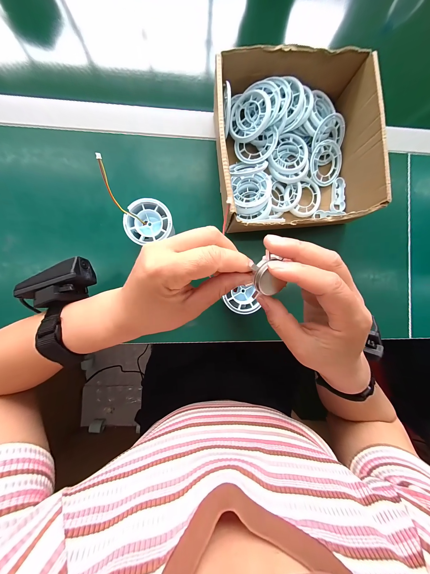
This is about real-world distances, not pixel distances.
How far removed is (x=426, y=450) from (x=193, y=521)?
0.755m

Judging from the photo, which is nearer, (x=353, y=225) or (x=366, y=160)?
(x=366, y=160)

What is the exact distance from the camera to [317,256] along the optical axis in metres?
0.142

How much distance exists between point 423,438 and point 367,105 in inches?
31.28

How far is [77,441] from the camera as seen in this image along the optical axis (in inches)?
35.21

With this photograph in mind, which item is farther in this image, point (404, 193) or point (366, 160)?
point (404, 193)

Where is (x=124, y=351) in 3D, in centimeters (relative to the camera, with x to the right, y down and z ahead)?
(-45.7, 32.7, 96.4)

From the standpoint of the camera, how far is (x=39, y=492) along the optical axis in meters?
0.161

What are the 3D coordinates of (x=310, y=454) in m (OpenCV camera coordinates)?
(0.099, 0.173, 0.198)

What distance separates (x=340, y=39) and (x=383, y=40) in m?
0.136

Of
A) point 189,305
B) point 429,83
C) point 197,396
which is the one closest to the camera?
point 189,305

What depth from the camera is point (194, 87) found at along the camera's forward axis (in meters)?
0.284

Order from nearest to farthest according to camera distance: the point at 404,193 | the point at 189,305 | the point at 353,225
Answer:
the point at 189,305 → the point at 404,193 → the point at 353,225

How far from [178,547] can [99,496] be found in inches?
3.00

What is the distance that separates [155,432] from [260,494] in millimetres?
122

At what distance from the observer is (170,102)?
0.937ft

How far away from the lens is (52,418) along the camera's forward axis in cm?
79.8

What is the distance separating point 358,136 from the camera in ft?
0.839

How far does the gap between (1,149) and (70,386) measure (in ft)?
3.158

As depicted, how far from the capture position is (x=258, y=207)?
0.841ft

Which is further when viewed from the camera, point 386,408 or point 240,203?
point 386,408

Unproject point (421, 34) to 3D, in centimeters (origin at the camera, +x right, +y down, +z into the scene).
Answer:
(58.0, -70.8, 53.6)

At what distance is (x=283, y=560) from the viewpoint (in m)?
0.127
